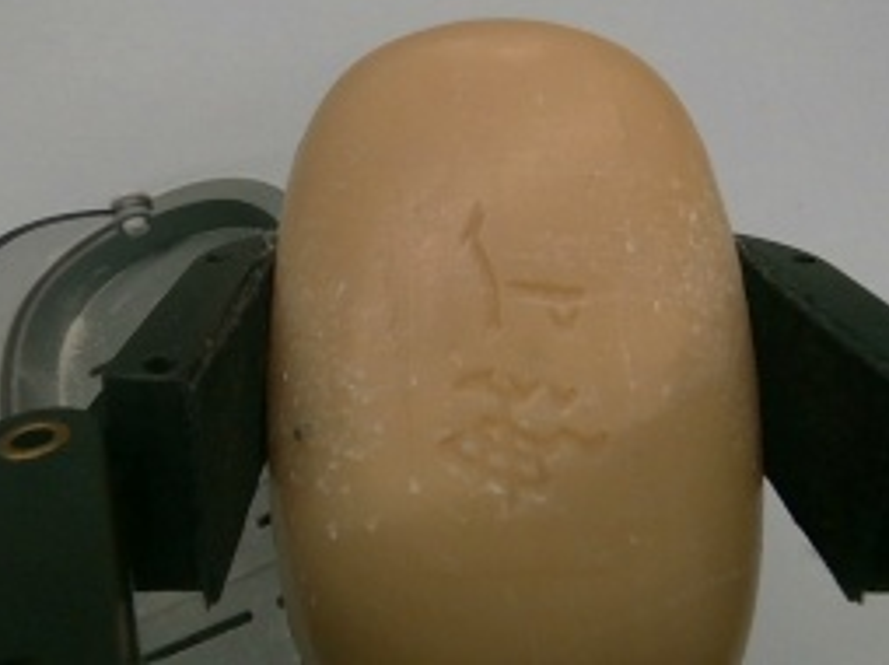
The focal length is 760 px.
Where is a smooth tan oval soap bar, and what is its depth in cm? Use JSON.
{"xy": [516, 425], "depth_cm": 7.1}
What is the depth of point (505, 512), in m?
0.070
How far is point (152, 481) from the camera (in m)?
0.068
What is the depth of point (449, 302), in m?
0.075
